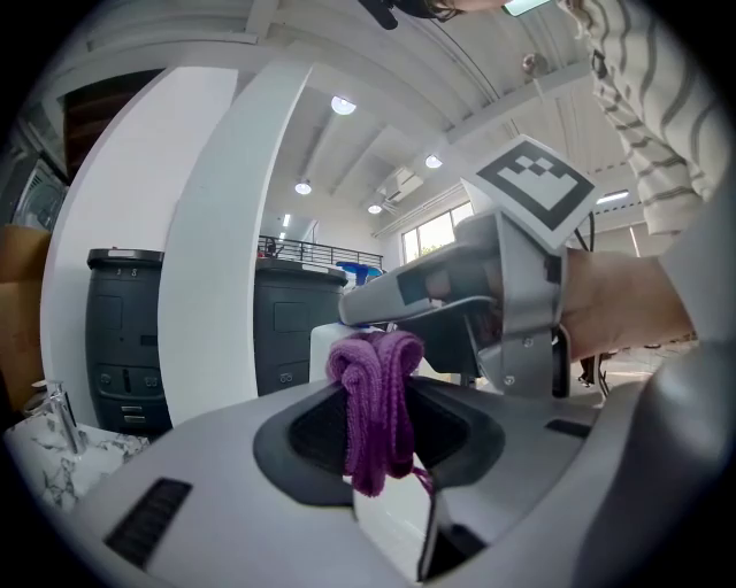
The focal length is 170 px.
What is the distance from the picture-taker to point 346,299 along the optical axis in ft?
0.409

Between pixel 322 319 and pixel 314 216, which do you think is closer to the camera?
pixel 322 319

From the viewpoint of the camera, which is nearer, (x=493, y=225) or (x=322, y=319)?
(x=493, y=225)

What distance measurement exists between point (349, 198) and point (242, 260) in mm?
6798

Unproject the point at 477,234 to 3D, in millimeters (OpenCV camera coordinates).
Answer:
(53, -29, 76)

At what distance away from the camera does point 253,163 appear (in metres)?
0.360

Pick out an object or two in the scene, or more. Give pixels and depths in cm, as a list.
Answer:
- bunched purple cloth (375, 401): 7.9 cm

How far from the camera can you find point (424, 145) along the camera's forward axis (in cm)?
132.3

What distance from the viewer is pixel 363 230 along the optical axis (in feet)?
22.636

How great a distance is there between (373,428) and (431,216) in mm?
6685

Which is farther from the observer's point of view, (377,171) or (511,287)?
(377,171)

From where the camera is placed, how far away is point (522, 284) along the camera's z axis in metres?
0.061

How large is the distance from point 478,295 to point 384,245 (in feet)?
25.115

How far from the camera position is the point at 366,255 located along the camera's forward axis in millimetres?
7094

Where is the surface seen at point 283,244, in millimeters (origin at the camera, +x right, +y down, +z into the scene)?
(-3108, -1726, 5669)

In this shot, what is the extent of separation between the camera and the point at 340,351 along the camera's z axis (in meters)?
0.089

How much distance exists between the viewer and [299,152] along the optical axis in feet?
13.911

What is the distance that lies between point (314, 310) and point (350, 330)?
68.0cm
